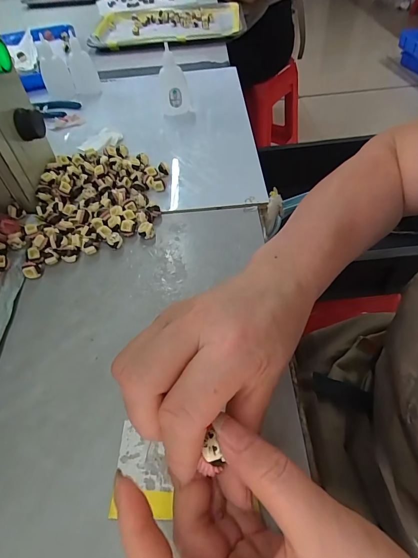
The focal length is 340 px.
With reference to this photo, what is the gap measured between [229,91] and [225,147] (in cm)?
13.5

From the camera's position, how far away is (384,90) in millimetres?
2143

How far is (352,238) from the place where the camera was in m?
0.258

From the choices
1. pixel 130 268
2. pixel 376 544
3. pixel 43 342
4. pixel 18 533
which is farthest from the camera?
pixel 130 268

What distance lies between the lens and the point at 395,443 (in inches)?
9.99

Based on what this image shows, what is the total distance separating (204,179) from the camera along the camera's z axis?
1.364 ft

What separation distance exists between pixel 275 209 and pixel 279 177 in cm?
56.9

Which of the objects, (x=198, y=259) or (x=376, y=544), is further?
(x=198, y=259)

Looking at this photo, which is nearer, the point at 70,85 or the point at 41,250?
the point at 41,250

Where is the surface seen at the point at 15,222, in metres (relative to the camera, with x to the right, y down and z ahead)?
(-0.201, -0.059, 0.351)

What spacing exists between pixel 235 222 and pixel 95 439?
0.240m

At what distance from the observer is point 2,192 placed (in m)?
0.350

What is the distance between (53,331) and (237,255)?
0.599 feet

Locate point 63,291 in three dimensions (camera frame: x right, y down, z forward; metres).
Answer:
(-0.138, 0.012, 0.321)

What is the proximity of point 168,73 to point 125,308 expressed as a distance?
37.0 cm

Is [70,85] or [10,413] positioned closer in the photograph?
[10,413]

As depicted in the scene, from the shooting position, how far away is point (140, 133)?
0.495 m

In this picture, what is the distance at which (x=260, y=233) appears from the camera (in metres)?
0.354

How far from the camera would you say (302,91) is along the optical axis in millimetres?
2175

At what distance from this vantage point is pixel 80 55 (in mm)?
556

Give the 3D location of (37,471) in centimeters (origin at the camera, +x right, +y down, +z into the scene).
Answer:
(-11.4, 12.7, 22.4)

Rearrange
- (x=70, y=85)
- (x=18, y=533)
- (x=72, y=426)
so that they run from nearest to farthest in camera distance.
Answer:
(x=18, y=533), (x=72, y=426), (x=70, y=85)

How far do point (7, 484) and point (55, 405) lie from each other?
53 millimetres
